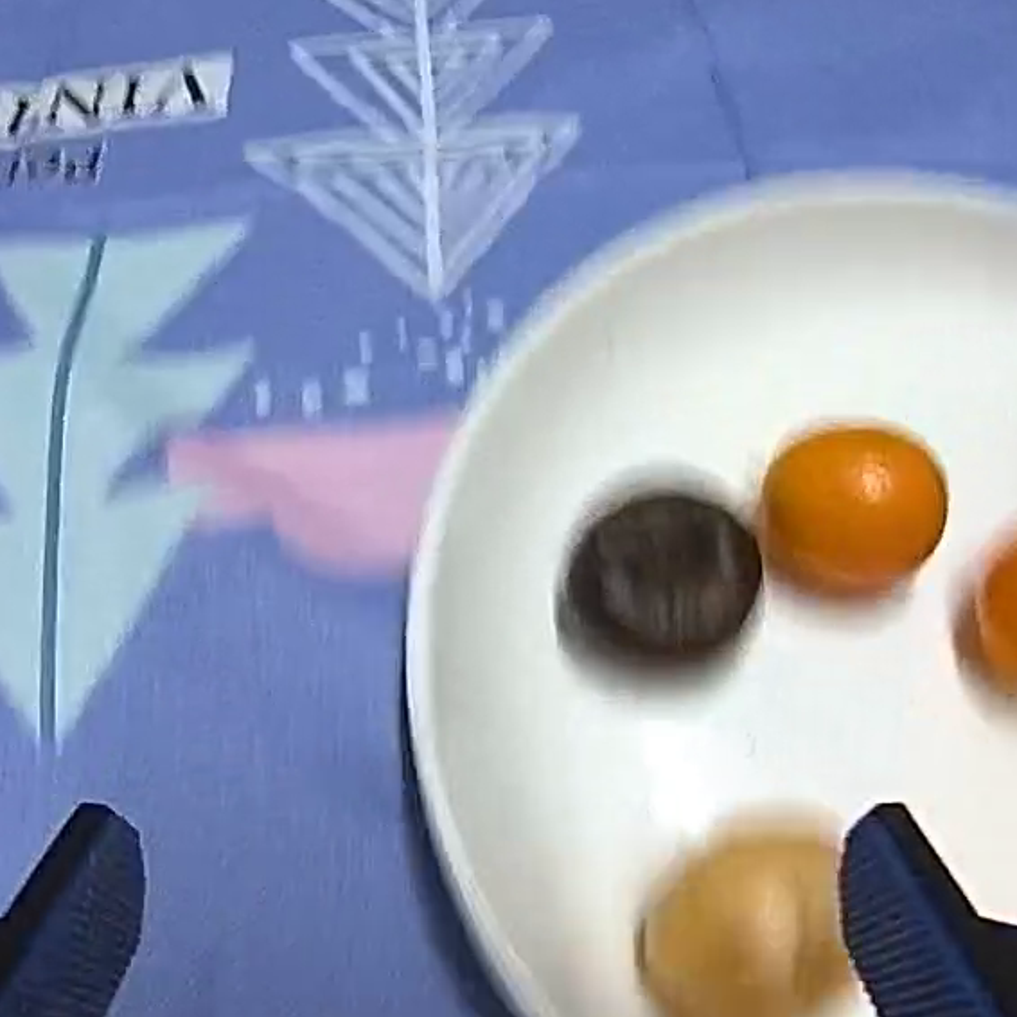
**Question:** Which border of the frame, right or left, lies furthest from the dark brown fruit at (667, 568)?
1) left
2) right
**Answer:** 1

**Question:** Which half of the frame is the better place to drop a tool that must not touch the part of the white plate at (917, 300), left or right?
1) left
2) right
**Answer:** 1

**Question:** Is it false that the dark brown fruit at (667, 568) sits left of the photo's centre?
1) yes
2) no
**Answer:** 1

